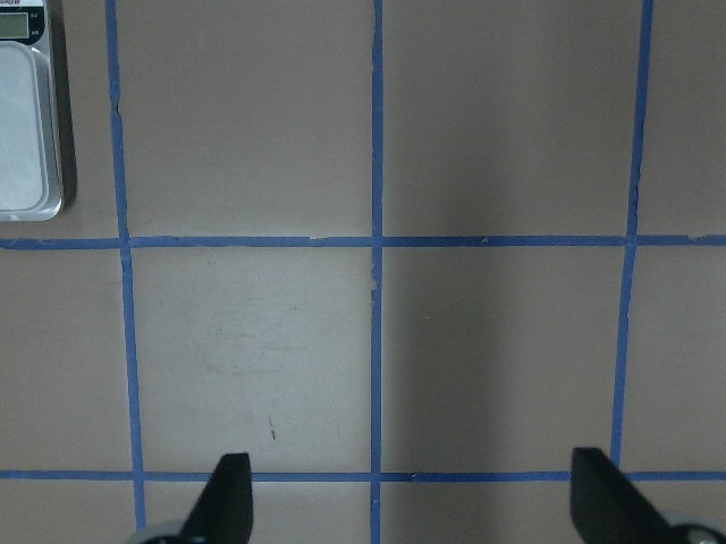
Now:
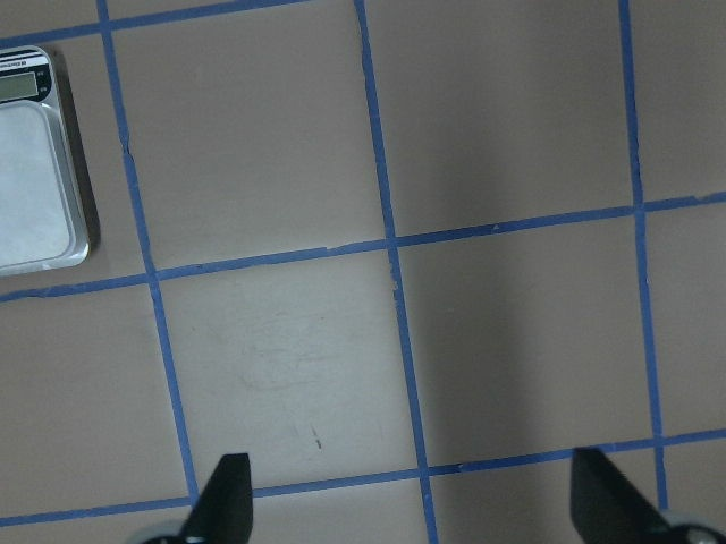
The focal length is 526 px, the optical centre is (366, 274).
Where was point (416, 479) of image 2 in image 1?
[367, 483]
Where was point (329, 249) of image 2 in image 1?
[312, 240]
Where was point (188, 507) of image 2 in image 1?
[133, 482]
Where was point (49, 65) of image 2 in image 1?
[44, 8]
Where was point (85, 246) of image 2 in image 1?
[58, 202]
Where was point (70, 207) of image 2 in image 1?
[47, 159]
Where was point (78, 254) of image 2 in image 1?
[50, 209]
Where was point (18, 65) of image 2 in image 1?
[11, 3]
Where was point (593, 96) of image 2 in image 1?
[601, 121]
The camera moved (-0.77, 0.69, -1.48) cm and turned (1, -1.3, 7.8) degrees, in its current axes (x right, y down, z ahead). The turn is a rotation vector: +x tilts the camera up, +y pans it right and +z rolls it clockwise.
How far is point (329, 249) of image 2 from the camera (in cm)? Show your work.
Same point in image 1: (312, 240)
Lens distortion: small
Without the rotation = (312, 240) rotated by (-1, 1.3, -7.8) degrees = (321, 256)
Parallax in x = 321 − 329 = -8 px, too small to triangulate
Estimated depth ≈ 51.7 cm
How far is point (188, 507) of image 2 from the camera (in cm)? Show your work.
Same point in image 1: (133, 482)
Lens distortion: small
Without the rotation = (133, 482) rotated by (-1, 1.3, -7.8) degrees = (176, 520)
Parallax in y = 520 − 507 = 13 px
Pixels from centre = 520 − 274 = 246 px
Depth = (focal length × move down − pixels from centre × move ahead) / parallax = (526 × 0.69 − 246 × (-1.48)) / 13 = (362.94 − (-364.08)) / 13 = 727.02 / 13 = 55.9 cm
